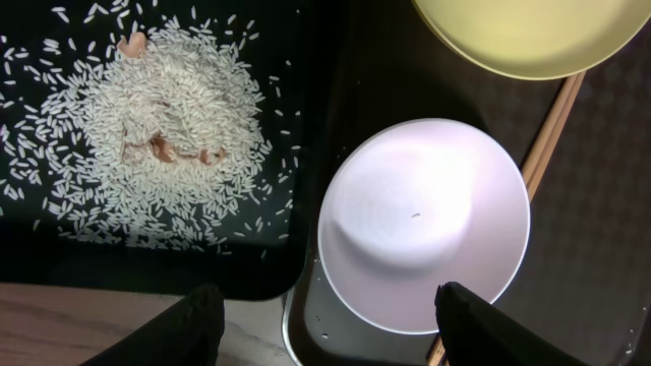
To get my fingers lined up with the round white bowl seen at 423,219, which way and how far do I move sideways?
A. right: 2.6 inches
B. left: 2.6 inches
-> A
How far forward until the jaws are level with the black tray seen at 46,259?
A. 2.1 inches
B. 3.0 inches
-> B
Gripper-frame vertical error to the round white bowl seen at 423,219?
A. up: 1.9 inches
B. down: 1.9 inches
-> B
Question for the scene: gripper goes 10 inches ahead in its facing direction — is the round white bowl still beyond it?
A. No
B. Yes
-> A
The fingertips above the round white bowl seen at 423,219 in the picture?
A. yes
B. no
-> B
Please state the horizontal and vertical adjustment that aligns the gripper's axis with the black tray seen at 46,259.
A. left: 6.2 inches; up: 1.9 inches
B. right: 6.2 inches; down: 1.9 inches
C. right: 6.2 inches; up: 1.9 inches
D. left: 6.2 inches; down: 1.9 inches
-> D
